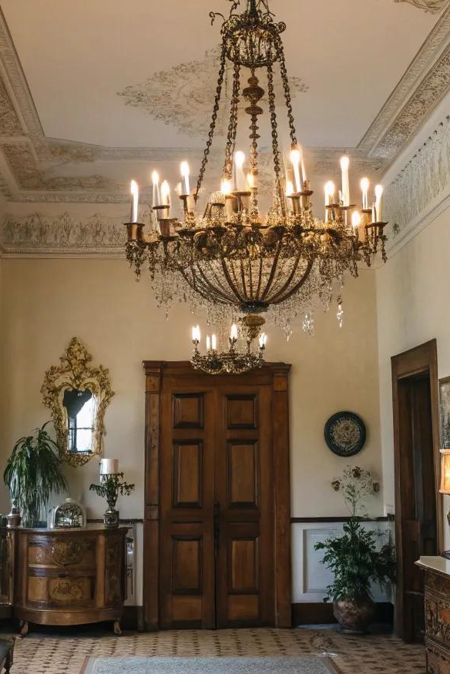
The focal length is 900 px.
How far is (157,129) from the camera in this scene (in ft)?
25.5

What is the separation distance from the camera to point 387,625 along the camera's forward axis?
9211 mm

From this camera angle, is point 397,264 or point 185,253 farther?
point 397,264

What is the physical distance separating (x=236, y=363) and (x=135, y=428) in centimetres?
190

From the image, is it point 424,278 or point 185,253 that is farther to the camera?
point 424,278

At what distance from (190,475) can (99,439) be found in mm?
1042

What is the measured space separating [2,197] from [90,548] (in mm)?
3685

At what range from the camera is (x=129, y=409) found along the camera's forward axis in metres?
9.66

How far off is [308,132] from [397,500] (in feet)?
12.2

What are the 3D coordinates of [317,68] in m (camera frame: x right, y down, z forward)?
(0.68, -1.97, 6.54)

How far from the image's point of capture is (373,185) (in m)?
9.23

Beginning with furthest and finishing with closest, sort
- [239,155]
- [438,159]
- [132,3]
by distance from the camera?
[438,159] → [132,3] → [239,155]

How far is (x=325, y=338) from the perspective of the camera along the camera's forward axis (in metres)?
9.91

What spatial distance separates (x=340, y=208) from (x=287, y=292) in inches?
20.9

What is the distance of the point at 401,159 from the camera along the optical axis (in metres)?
8.33

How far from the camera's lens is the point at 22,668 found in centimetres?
749

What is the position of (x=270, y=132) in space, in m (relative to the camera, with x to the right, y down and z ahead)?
(0.39, -1.75, 7.65)

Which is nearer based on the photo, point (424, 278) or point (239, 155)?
point (239, 155)

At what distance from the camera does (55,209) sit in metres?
9.71

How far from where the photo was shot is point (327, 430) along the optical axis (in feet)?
31.9

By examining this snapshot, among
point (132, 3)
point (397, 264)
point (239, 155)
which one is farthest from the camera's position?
point (397, 264)

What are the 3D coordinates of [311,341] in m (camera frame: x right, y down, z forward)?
(0.96, 0.05, 9.91)

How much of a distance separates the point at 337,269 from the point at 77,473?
5.62 meters
